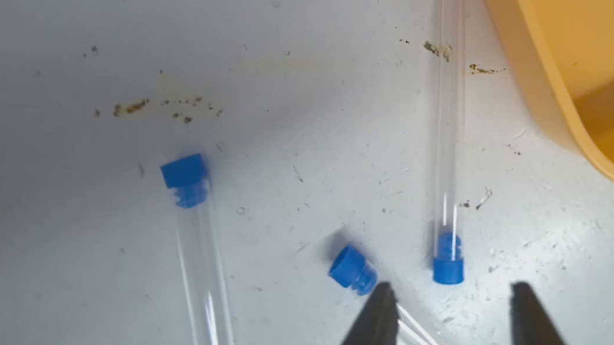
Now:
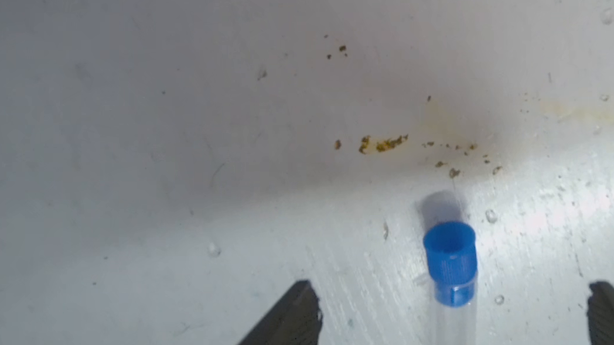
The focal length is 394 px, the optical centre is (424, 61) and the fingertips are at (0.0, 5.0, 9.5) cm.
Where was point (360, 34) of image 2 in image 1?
[106, 38]
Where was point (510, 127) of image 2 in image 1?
[223, 82]
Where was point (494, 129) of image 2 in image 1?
[212, 85]
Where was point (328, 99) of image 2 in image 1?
[86, 83]
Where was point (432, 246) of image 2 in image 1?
[169, 168]
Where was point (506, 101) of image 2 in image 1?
[217, 65]
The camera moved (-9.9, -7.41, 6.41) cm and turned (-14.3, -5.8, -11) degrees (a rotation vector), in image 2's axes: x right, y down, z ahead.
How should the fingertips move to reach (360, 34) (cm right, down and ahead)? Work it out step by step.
Same point in image 1: (106, 38)
Lens distortion: small
With the camera's turn undone = (106, 38) rotated by (14.3, 5.8, 11) degrees = (169, -116)
Shift in x = 169 - 360 = -191 px
Pixels from centre = 169 - 424 = -255 px
Depth = (focal length · move right - pixels from centre · move ahead) / shift = (394 · (-9.9) - (-255) · 6.41) / (-191) = (-3900.6 - (-1634.55)) / (-191) = -2266.05 / (-191) = 11.9 cm
Right of the camera = (x - centre x) · depth / focal length = (360 - 424) · 11.9 / 394 = -1.9 cm
Down from the camera = (y - centre y) · depth / focal length = (34 - 61) · 11.9 / 394 = -0.8 cm
Offset = (right, down, depth) - fingertips = (-1.9, -0.8, 11.9) - (0.0, 5.0, 9.5) = (-1.9, -5.8, 2.4) cm
Would closing now pinch that exact spot? no
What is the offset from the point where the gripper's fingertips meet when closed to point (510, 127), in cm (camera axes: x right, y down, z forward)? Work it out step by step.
Same point in image 1: (223, 82)
Lens distortion: small
With the camera's turn undone = (223, 82) rotated by (14.3, 5.8, 11) degrees = (275, -50)
Shift in x = 275 - 510 = -235 px
Pixels from centre = 275 - 424 = -149 px
Depth = (focal length · move right - pixels from centre · move ahead) / shift = (394 · (-9.9) - (-149) · 6.41) / (-235) = (-3900.6 - (-955.09)) / (-235) = -2945.51 / (-235) = 12.5 cm
Right of the camera ≈ 2.7 cm
Down from the camera ≈ 1.9 cm
Offset = (right, down, depth) - fingertips = (2.7, 1.9, 12.5) - (0.0, 5.0, 9.5) = (2.7, -3.1, 3.0) cm
Would closing now pinch that exact spot? no
